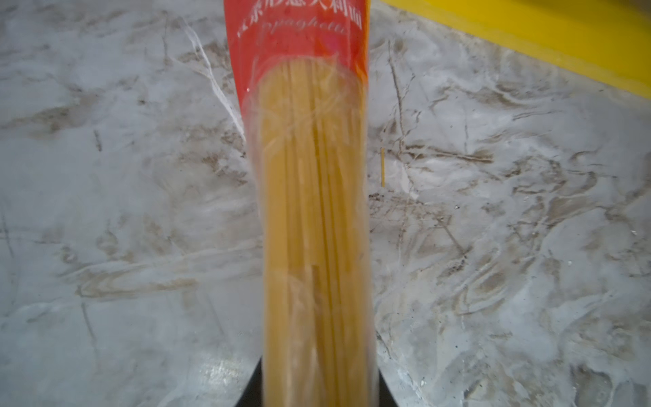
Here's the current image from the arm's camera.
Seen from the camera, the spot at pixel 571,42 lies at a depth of 0.219 metres.
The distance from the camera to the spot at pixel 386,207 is 0.184 metres.
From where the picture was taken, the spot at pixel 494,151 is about 0.202 metres away.
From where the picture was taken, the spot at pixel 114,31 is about 0.190 metres away.
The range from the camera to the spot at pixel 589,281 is 0.188 metres.
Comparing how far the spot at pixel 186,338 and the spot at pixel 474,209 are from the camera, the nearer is the spot at pixel 186,338.
